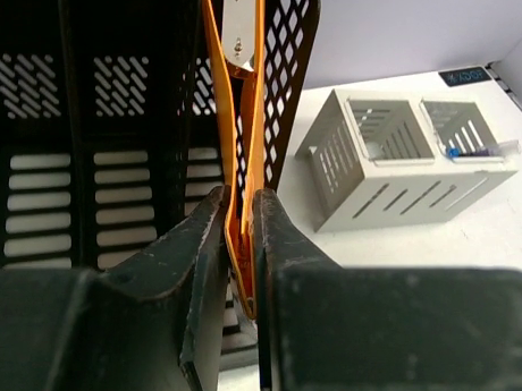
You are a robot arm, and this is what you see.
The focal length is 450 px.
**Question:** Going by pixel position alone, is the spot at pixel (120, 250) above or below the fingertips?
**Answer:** Below.

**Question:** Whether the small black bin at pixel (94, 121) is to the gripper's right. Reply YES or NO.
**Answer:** NO

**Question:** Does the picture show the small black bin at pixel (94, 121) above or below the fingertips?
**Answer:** Above.

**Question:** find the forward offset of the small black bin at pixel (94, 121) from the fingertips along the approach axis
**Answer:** Approx. 23.1 cm.

